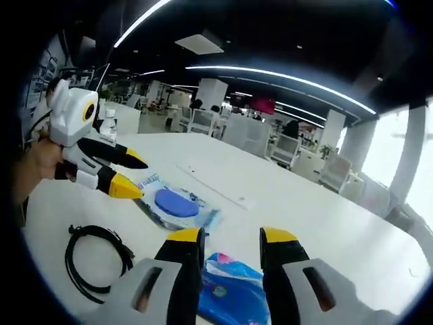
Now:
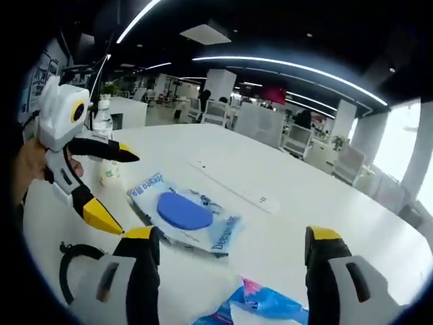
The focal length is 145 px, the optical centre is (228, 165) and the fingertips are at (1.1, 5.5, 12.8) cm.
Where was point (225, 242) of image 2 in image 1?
[207, 226]
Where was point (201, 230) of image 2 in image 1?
[189, 218]
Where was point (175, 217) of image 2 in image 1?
[169, 207]
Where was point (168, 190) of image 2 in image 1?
[163, 188]
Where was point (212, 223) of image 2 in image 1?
[198, 213]
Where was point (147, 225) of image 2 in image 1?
[146, 212]
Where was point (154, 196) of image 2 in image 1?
[152, 192]
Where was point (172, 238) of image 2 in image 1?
[167, 222]
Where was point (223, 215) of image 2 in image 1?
[207, 208]
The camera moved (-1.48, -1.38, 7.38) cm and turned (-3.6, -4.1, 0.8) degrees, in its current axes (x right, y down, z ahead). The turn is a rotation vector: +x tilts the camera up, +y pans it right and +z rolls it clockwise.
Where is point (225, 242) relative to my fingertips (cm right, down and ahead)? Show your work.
Same point in image 1: (207, 226)
Lens distortion: too large to triangulate
Depth by eye ≈ 18.5 cm
Right of the camera ≈ -0.5 cm
Down from the camera ≈ 11.1 cm
Offset = (right, down, depth) - fingertips = (-0.5, 11.1, 18.5) - (1.1, 5.5, 12.8) = (-1.6, 5.6, 5.7) cm
Between the fingers? no
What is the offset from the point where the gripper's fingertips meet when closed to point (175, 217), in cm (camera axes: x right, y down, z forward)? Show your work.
Same point in image 1: (169, 207)
Lens distortion: small
With the camera's turn undone = (169, 207) rotated by (3.6, 4.1, -0.8) degrees = (182, 197)
Parallax in y = 197 - 217 = -20 px
Pixels from centre = 197 - 165 = 32 px
Depth = (focal length · move down - pixels from centre · move ahead) / parallax = (145 · (-1.38) - 32 · 7.38) / (-20) = (-200.1 - 236.16) / (-20) = -436.26 / (-20) = 21.8 cm
Right of the camera ≈ -8.9 cm
Down from the camera ≈ 8.7 cm
Offset = (right, down, depth) - fingertips = (-8.9, 8.7, 21.8) - (1.1, 5.5, 12.8) = (-10.0, 3.2, 9.0) cm
Between the fingers? no
